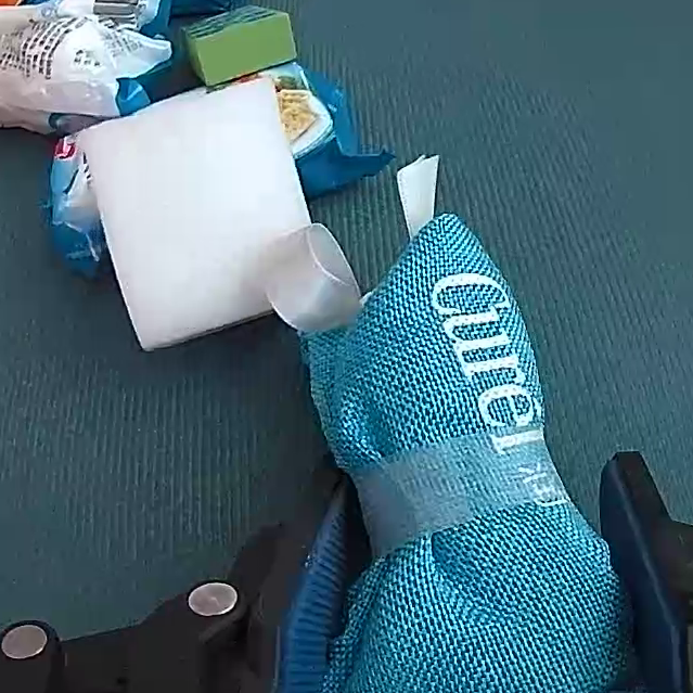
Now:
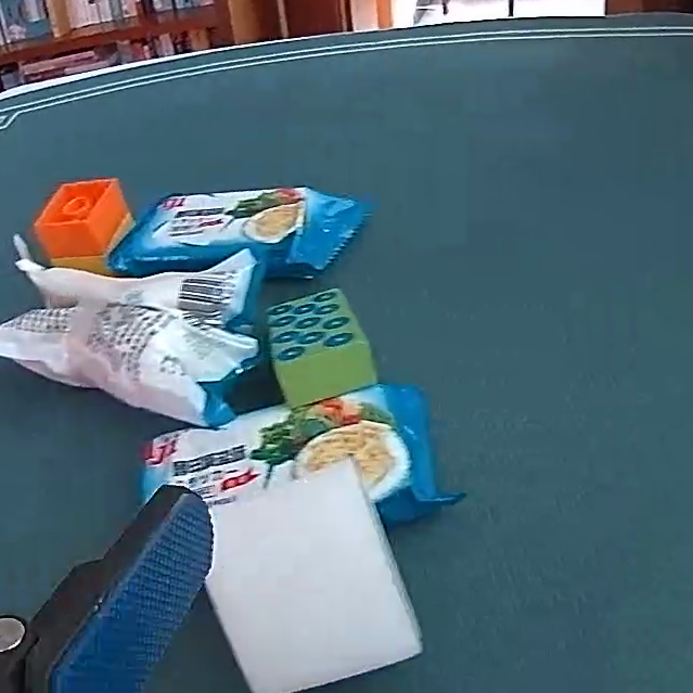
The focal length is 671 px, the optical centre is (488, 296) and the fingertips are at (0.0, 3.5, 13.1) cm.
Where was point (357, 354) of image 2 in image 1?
[277, 25]
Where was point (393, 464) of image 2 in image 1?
[315, 120]
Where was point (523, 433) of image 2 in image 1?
[445, 115]
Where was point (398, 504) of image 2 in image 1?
[320, 165]
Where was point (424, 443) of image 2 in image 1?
[347, 119]
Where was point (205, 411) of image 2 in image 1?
[119, 97]
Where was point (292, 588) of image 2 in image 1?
[187, 197]
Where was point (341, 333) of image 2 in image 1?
[259, 15]
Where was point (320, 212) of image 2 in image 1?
out of view
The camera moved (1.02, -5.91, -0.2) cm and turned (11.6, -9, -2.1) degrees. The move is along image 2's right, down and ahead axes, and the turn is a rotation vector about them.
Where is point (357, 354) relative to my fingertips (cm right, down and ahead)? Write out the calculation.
In image 1: (277, 25)
Lens distortion: too large to triangulate
Depth: about 19.9 cm
Right of the camera = (x - centre x) * depth / focal length = (357 - 488) * 19.9 / 671 = -3.9 cm
Down from the camera = (y - centre y) * depth / focal length = (354 - 296) * 19.9 / 671 = 1.7 cm
Offset = (right, down, depth) - fingertips = (-3.9, 1.7, 19.9) - (0.0, 3.5, 13.1) = (-3.9, -1.8, 6.8) cm
Between the fingers? no
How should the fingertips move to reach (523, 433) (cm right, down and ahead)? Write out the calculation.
In image 1: (445, 115)
Lens distortion: small
Corrected for the turn = (445, 115) rotated by (-11.6, 9, 2.1) degrees = (555, 255)
Disparity in y = 255 - 433 = -178 px
Pixels from centre = 255 - 296 = -41 px
Depth = (focal length * move down - pixels from centre * move ahead) / disparity = (671 * (-5.91) - (-41) * (-0.2)) / (-178) = (-3965.61 - 8.2) / (-178) = -3973.81 / (-178) = 22.3 cm
Right of the camera = (x - centre x) * depth / focal length = (523 - 488) * 22.3 / 671 = 1.2 cm
Down from the camera = (y - centre y) * depth / focal length = (433 - 296) * 22.3 / 671 = 4.6 cm
Offset = (right, down, depth) - fingertips = (1.2, 4.6, 22.3) - (0.0, 3.5, 13.1) = (1.2, 1.1, 9.2) cm
Between the fingers? no
